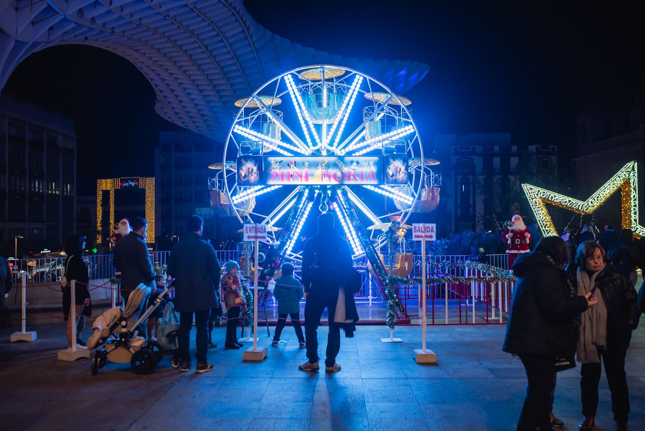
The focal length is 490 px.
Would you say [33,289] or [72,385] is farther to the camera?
[33,289]

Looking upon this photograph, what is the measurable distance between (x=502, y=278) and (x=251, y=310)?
4961 mm

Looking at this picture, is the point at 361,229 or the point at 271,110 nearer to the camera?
the point at 361,229

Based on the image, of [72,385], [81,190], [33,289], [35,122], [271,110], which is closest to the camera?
[72,385]

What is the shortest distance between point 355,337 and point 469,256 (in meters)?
8.85

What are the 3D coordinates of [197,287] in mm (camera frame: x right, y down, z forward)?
(-1626, 931, 6320)

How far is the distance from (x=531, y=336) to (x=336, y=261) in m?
2.83

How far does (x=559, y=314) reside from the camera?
12.1 ft

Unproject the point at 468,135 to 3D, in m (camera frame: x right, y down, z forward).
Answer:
(18.20, -9.94, 60.59)

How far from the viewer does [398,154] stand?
1257 centimetres

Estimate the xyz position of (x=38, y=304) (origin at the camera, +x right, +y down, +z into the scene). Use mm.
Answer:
(-6484, 2019, 11109)

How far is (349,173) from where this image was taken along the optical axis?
12344 millimetres

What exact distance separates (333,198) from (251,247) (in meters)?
2.78

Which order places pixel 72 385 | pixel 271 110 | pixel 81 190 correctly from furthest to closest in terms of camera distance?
pixel 81 190
pixel 271 110
pixel 72 385

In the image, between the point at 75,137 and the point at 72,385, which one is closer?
the point at 72,385

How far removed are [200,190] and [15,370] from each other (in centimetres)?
5833

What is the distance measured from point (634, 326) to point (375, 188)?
34.2 feet

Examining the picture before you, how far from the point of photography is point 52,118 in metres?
57.9

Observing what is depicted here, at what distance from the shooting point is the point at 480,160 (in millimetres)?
59812

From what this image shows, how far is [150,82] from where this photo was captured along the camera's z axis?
28.9 metres

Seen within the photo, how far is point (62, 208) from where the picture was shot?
57.9 metres

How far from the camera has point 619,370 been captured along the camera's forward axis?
4344 mm

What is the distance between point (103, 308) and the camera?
37.9ft
